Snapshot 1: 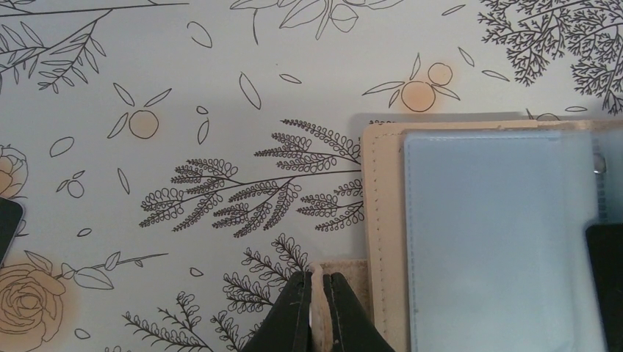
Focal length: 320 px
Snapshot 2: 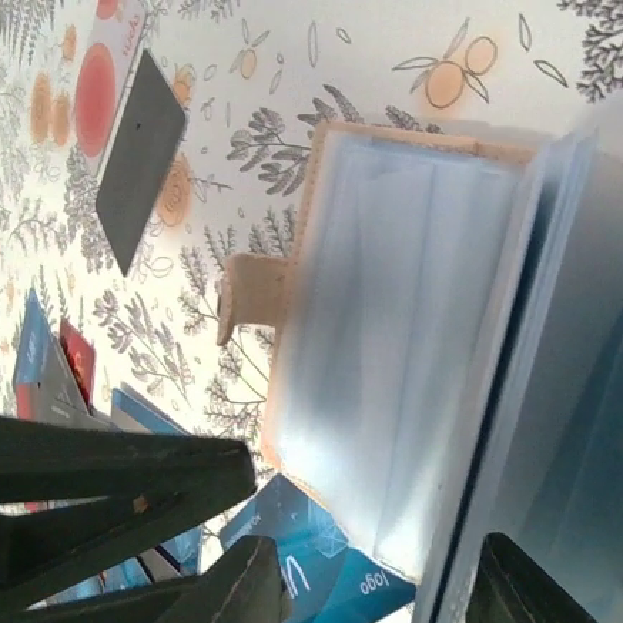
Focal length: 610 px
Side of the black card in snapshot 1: right.
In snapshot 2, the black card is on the left.
